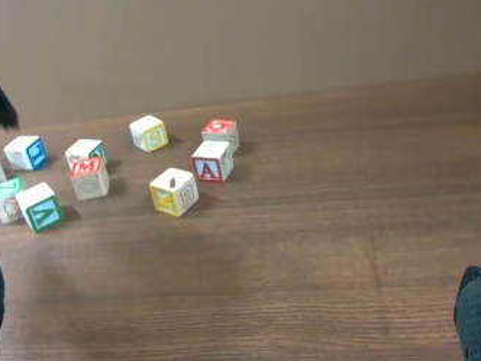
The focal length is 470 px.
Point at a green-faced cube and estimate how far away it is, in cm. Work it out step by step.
Location: (39, 205)
Opposite edges: (31, 188), (50, 227)
Apparent size = sqrt((50 - 31)**2 + (227 - 188)**2) = 43 px
Physical size ~ 4.1 cm
Distance from the camera = focal length * physical size / apparent size = 470 * 4.1 / 43 = 44.8 cm
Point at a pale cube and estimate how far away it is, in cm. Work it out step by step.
Location: (174, 192)
Opposite edges: (156, 209), (191, 174)
Apparent size = sqrt((191 - 156)**2 + (209 - 174)**2) = 49 px
Physical size ~ 4.6 cm
Distance from the camera = focal length * physical size / apparent size = 470 * 4.6 / 49 = 44.1 cm
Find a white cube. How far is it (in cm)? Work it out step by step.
Location: (87, 168)
Opposite edges: (85, 159), (94, 198)
Apparent size = sqrt((94 - 85)**2 + (198 - 159)**2) = 40 px
Physical size ~ 3.9 cm
Distance from the camera = focal length * physical size / apparent size = 470 * 3.9 / 40 = 45.8 cm
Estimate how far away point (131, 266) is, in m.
0.375
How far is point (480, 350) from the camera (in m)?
0.086
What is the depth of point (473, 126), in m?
0.484
